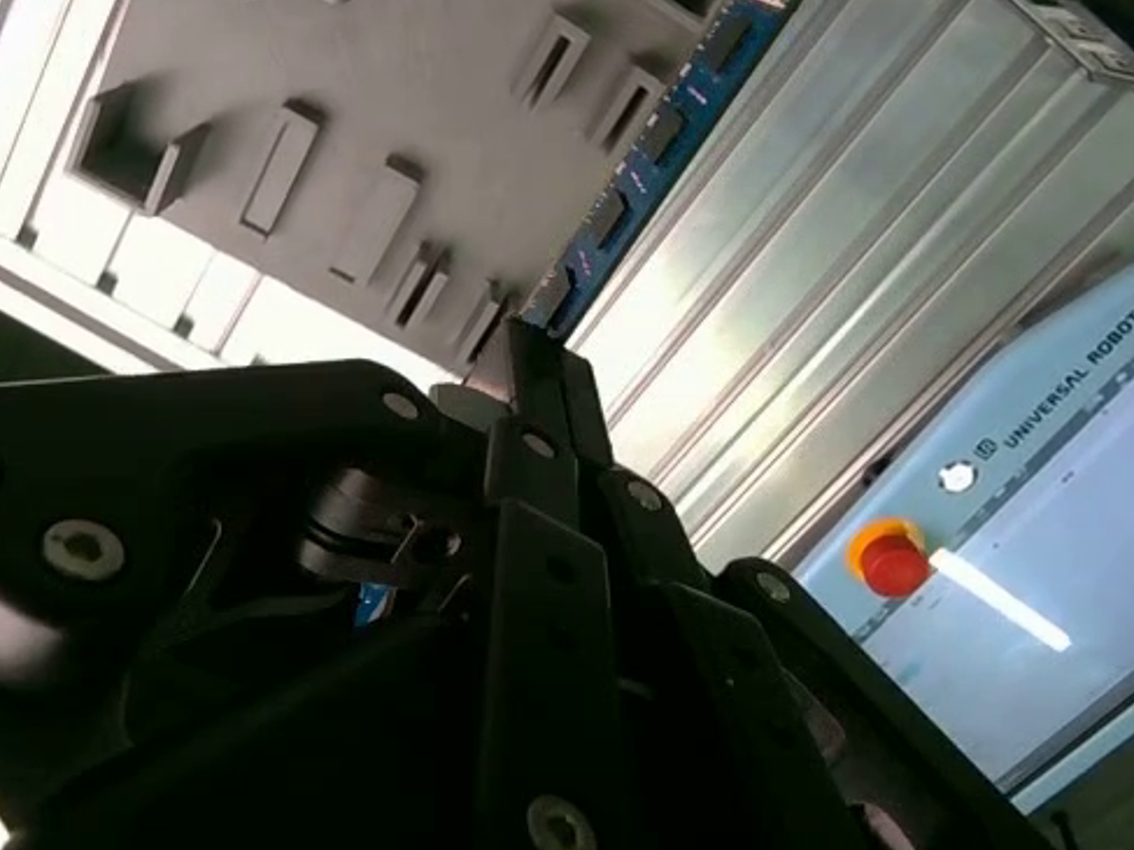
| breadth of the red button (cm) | 2.9 |
